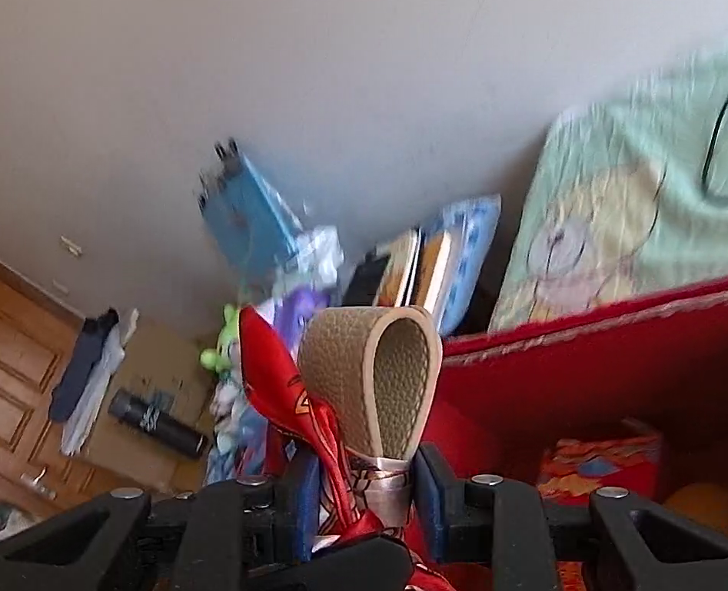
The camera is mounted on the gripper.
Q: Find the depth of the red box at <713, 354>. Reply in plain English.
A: 21.0 centimetres, roughly.
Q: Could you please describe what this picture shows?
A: A gripper holds a looped beige strap wrapped with a patterned red scarf above a red container, with a pale green cloth, books, plush toys and a wooden door in the tilted room behind it.
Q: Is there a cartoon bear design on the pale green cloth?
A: Yes, the pale green cloth bears a cartoon bear design.
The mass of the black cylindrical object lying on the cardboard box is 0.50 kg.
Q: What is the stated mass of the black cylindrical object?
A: 0.50 kg
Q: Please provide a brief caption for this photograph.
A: Gripper holding a beige strap and red scarf
